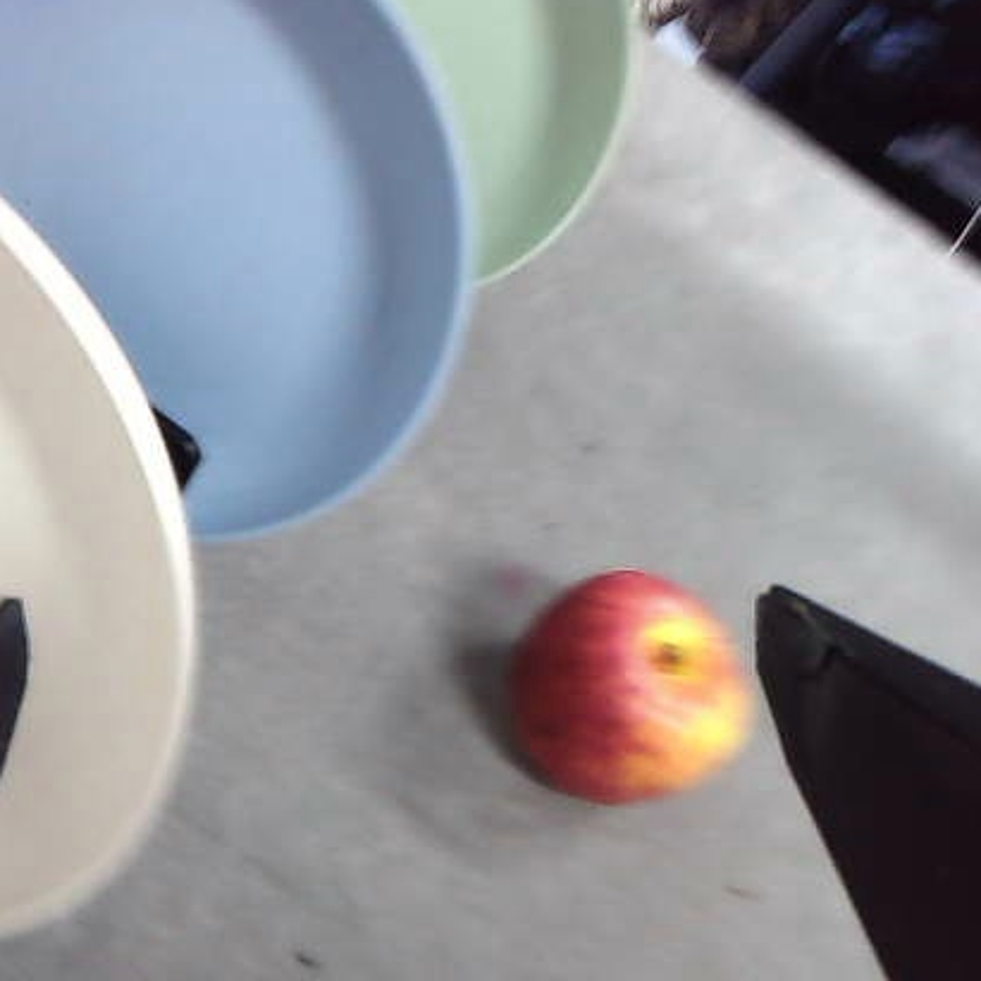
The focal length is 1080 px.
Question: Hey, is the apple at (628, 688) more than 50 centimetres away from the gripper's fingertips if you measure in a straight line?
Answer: No

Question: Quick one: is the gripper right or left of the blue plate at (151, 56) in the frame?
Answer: Right

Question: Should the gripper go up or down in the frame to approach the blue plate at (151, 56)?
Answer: Up

